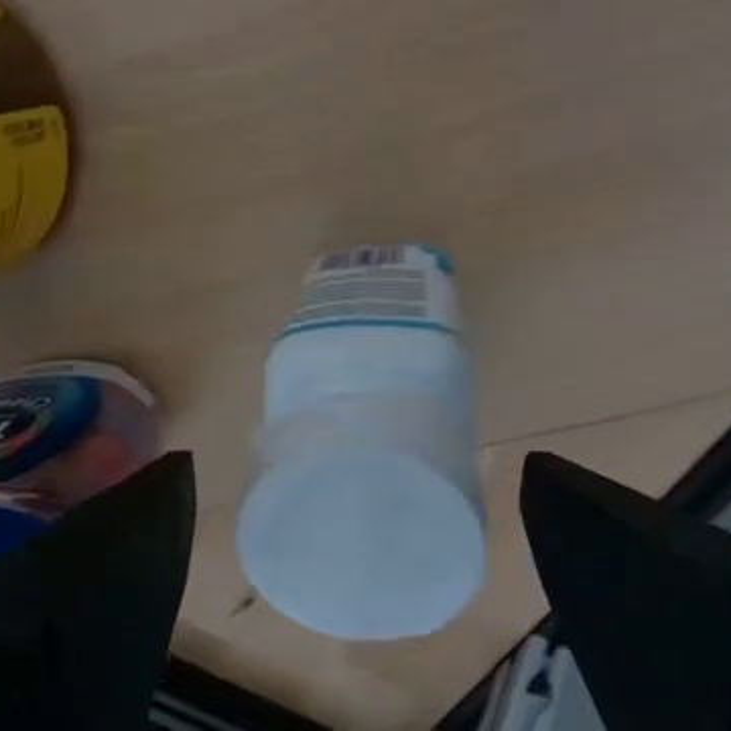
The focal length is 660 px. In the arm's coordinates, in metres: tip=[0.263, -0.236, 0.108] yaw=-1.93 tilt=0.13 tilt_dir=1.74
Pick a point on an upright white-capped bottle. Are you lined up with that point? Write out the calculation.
Upright white-capped bottle: at (362, 478)
Spot straight below the gripper: (365, 485)
Gap right in the picture ≈ 0.000 m
Gap up in the picture ≈ 0.009 m
Picture right, in the arm's axes = (cos(yaw), sin(yaw)) = (cos(-1.93), sin(-1.93)) = (-0.352, -0.936)
Picture up, in the arm's axes = (-sin(yaw), cos(yaw)) = (0.936, -0.352)
Move = gap right × picture right + gap up × picture up = 0.000 × (-0.352, -0.936) + 0.009 × (0.936, -0.352) = (0.008, -0.003) m
Goal = tip + move = (0.263, -0.236) + (0.008, -0.003) = (0.271, -0.239) m
Distance to move = √(0.008² + (-0.003)²) = 0.009 m
Lined up (within 0.02 m)? 0.009 < 0.02, so yes
